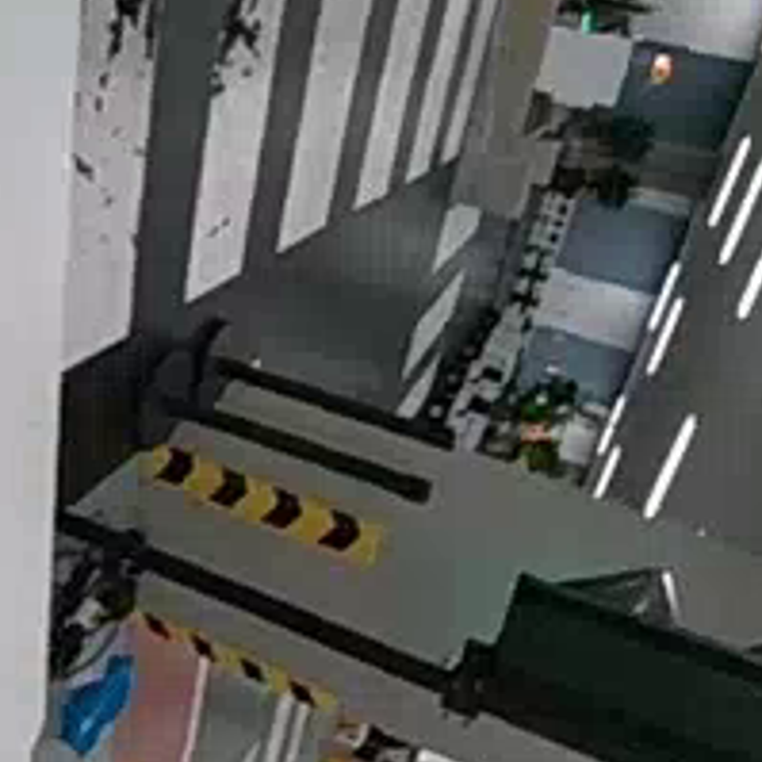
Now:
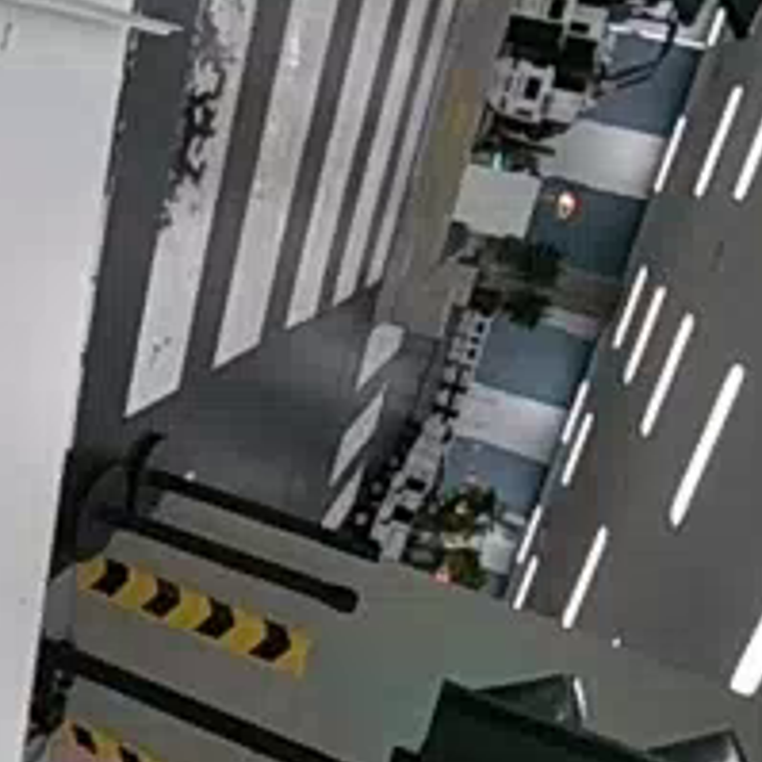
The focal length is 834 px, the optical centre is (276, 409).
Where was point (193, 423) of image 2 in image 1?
[257, 309]
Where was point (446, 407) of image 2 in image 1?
[525, 296]
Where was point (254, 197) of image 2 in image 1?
[316, 61]
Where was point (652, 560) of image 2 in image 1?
[747, 449]
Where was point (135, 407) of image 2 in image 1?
[196, 292]
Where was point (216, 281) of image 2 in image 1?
[277, 156]
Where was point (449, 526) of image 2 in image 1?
[528, 416]
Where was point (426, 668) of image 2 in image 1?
[503, 560]
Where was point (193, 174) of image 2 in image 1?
[246, 35]
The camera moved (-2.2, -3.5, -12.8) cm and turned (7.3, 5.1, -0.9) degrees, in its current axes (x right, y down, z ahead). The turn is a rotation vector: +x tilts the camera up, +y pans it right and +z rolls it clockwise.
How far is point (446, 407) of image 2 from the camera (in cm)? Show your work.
Match in image 1: (525, 296)
Lens distortion: small
Without the rotation = (525, 296) rotated by (-7.3, -5.1, 0.9) degrees = (445, 408)
Shift in x = 445 - 446 = -1 px, too small to triangulate
Estimated depth ≈ 1492.0 cm
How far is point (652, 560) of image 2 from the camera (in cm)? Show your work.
Match in image 1: (747, 449)
Lens distortion: small
Without the rotation = (747, 449) rotated by (-7.3, -5.1, 0.9) degrees = (658, 559)
Shift in x = 658 - 652 = 6 px, too small to triangulate
Estimated depth ≈ 647.4 cm
